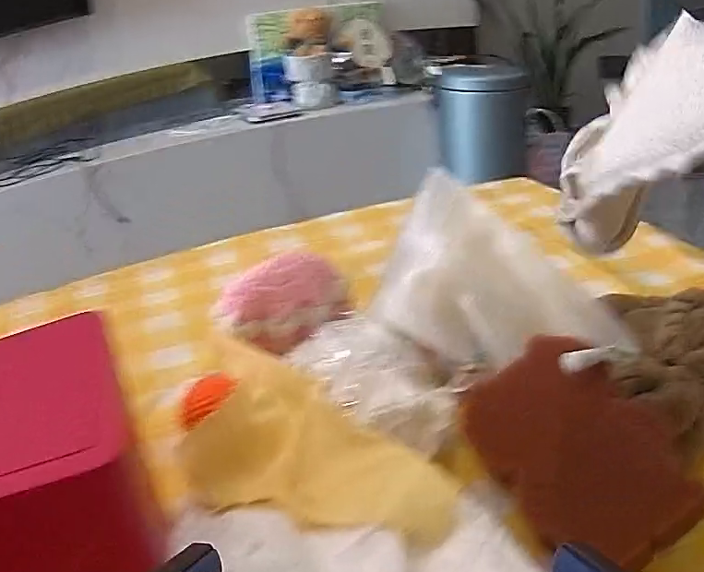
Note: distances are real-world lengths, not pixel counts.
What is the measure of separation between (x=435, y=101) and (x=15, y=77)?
1.172 meters

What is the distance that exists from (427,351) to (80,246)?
1508 millimetres

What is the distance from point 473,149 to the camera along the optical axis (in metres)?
1.841

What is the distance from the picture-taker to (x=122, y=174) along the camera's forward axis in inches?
66.10

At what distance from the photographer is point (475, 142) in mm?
1828

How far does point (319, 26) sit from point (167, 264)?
144.6 cm

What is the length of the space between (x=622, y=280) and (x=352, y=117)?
140.4 cm

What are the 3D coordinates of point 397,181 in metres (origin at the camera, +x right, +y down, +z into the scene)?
(0.128, -0.304, 1.987)

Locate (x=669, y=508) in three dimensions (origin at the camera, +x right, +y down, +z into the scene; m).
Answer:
(0.134, 0.091, 0.259)

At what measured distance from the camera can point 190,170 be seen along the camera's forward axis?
5.728 ft

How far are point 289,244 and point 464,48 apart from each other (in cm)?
174.0

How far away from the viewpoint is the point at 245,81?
1.972 meters

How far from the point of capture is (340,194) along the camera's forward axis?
1935 millimetres

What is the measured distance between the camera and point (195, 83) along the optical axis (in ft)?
6.271

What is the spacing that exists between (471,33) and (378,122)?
56.9cm

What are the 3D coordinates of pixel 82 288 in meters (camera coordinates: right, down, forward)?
(-0.261, -0.004, 0.637)

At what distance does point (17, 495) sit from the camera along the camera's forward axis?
0.184m

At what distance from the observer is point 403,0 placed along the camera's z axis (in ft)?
6.719
